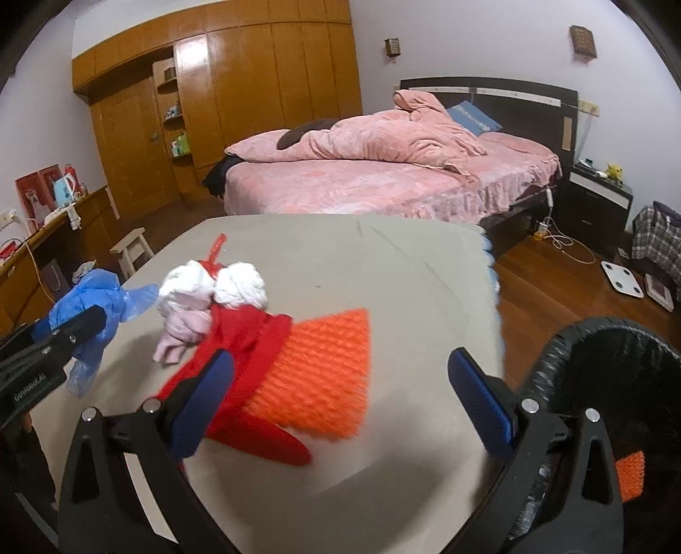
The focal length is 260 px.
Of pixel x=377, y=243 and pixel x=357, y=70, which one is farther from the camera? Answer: pixel x=357, y=70
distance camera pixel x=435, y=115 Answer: 116.6 centimetres
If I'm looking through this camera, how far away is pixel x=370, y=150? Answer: 96.2 centimetres
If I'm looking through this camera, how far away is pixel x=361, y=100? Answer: 299.8 centimetres
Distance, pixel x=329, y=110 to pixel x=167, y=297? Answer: 347.5 centimetres
